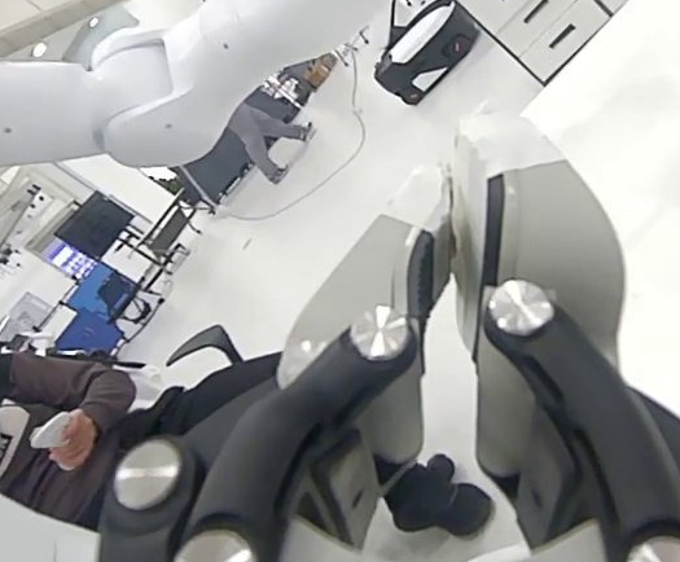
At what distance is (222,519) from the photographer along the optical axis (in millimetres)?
71

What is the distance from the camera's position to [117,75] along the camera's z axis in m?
0.491

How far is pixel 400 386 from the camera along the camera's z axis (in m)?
0.090

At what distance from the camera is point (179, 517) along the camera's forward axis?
0.256ft

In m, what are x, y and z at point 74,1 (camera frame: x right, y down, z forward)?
(-2.638, -2.716, 5.975)

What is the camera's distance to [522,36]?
2.369m

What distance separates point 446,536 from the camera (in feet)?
4.715

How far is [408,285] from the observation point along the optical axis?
105mm

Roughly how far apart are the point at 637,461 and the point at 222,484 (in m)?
0.046

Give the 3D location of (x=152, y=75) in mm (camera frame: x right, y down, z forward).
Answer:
(-149, -161, 489)

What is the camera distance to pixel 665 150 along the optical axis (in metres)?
0.398

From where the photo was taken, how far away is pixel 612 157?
1.494 ft

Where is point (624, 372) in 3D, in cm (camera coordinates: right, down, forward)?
(15.7, 5.2, 33.7)
